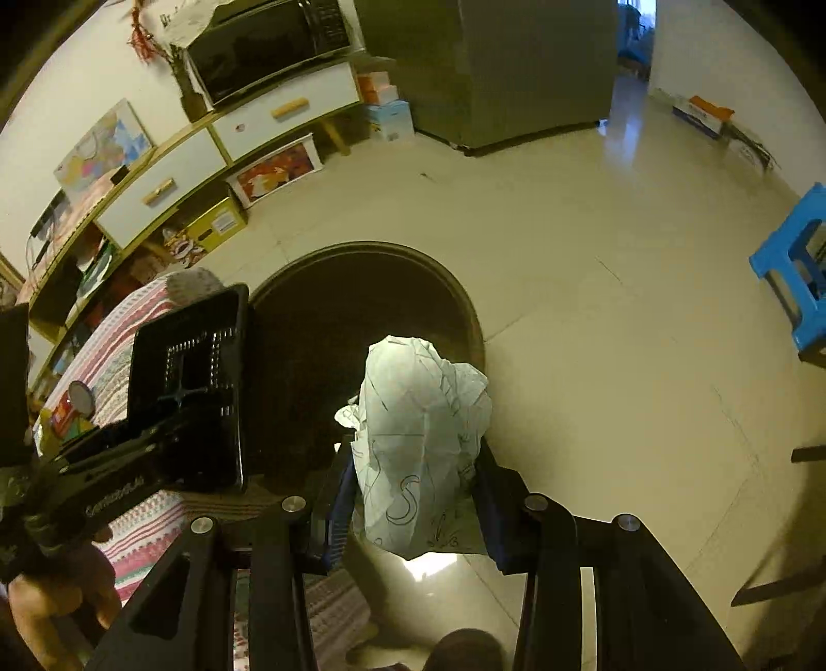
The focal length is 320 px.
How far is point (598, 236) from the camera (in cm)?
64.1
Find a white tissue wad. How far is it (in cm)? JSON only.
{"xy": [419, 420], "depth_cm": 8.9}
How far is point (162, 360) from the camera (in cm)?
15.0
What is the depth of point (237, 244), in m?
0.834
